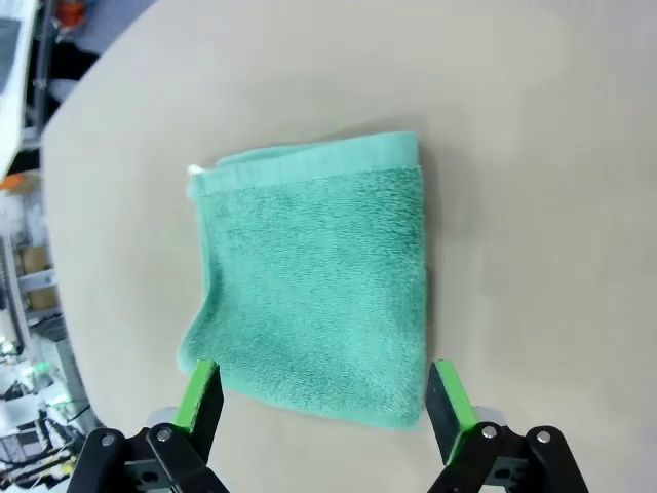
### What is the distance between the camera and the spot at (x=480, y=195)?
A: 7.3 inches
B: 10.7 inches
A

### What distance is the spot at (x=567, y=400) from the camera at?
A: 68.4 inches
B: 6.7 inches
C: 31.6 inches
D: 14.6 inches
B

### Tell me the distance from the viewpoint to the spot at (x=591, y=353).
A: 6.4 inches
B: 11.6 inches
A

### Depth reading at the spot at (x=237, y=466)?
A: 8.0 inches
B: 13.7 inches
B

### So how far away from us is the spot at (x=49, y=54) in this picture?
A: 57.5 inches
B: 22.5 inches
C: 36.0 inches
C

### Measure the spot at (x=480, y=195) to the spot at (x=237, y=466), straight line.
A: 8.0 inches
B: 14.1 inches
B

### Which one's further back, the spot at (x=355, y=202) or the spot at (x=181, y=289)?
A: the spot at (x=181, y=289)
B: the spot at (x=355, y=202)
A

